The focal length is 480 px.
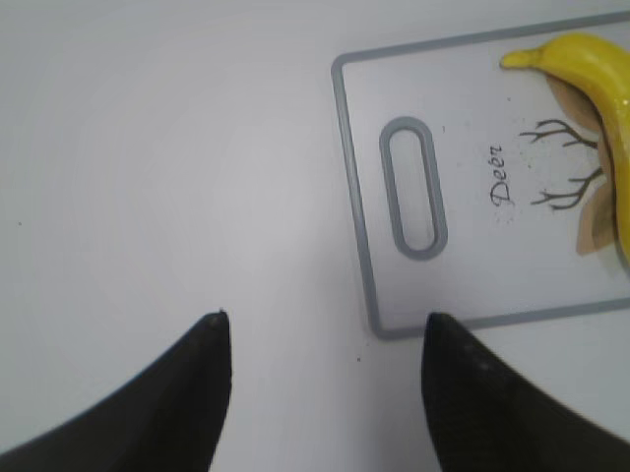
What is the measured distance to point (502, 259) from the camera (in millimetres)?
361

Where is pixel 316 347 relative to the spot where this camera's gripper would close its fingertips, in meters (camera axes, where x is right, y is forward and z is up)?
(-0.003, 0.249, -0.064)

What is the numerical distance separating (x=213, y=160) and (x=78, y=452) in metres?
0.324

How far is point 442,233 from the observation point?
36.2 cm

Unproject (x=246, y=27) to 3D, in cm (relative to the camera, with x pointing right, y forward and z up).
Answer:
(-5.5, 37.6, 15.1)

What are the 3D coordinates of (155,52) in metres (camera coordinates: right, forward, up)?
(-0.126, 0.378, 0.132)

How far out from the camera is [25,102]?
14.96 inches

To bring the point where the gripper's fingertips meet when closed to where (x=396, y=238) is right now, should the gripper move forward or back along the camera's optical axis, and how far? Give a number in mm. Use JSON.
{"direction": "forward", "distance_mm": 243}

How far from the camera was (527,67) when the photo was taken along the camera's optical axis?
0.363 m

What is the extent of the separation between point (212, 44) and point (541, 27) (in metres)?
0.250

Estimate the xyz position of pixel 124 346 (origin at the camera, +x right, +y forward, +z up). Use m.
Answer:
(-0.148, 0.373, -0.096)

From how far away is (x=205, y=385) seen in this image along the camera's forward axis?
0.097 metres

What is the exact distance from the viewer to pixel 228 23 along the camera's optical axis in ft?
1.235

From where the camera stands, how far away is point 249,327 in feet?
1.217

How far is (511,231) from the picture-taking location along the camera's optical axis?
1.185ft

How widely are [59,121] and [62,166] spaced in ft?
0.116

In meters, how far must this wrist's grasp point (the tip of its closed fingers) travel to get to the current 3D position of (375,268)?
0.247

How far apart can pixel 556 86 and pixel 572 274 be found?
0.141 meters

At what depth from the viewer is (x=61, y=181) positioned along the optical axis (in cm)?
37.8

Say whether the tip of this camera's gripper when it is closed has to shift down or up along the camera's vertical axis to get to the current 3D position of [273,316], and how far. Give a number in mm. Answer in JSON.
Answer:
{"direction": "down", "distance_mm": 40}

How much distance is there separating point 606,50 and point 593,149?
0.070m

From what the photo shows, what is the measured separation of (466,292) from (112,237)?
0.273 metres
